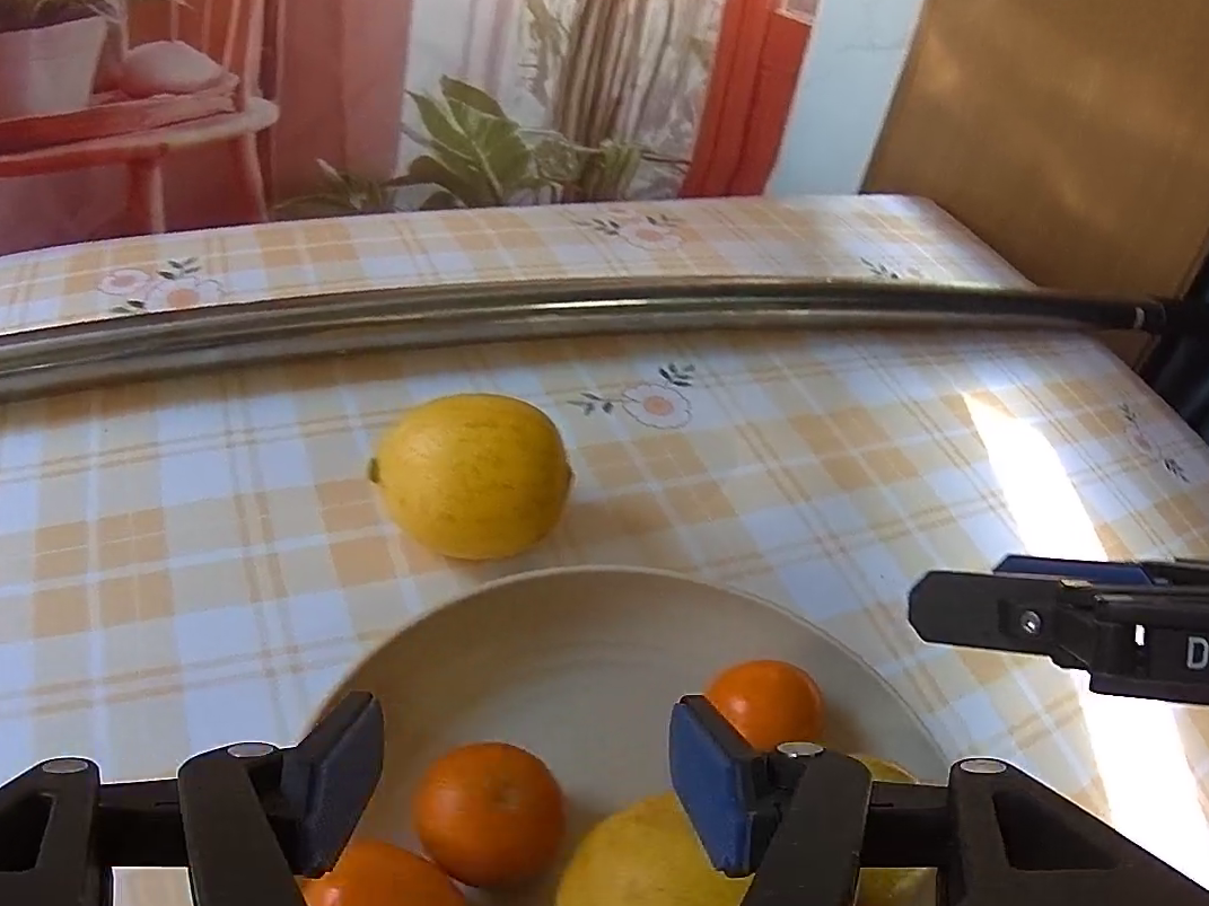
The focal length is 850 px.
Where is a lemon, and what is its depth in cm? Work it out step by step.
Location: (471, 474)
Opposite edges: (384, 503), (564, 451)
Span in the image = sqrt((564 - 384)^2 + (503 - 451)^2) = 187 px
Physical span ≈ 5.9 cm
Depth = focal length * physical span / span in the image = 850 * 5.9 / 187 = 26.8 cm
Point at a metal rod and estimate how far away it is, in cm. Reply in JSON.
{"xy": [132, 346], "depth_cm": 31.3}
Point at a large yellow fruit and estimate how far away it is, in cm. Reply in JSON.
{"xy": [640, 881], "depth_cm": 16.6}
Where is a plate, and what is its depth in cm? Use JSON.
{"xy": [571, 667], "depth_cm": 25.5}
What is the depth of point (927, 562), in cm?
32.2
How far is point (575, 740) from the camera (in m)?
0.241
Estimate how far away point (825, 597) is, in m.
0.302
